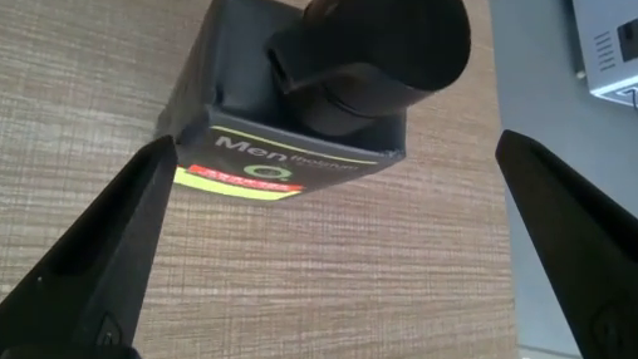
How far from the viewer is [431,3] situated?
0.287ft

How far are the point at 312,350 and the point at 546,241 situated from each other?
132 mm

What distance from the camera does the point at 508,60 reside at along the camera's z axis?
146.7cm

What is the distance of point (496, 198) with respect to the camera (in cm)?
29.0

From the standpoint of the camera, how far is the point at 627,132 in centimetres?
174.3

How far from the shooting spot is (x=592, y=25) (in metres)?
1.536

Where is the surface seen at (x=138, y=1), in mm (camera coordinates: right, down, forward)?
(-86, -85, 188)

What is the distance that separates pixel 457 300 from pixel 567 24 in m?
1.843

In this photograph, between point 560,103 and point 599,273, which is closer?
point 599,273

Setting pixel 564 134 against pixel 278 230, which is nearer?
pixel 278 230

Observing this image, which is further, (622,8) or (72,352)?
(622,8)

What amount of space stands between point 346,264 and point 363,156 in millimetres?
115

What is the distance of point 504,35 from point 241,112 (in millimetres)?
1628

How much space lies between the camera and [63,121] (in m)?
0.163

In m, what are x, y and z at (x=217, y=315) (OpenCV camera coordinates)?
(-0.045, 0.060, 0.180)

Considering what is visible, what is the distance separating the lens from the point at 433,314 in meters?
0.240

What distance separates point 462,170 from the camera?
0.279 meters

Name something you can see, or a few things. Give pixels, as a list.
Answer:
- bottle [304, 119]
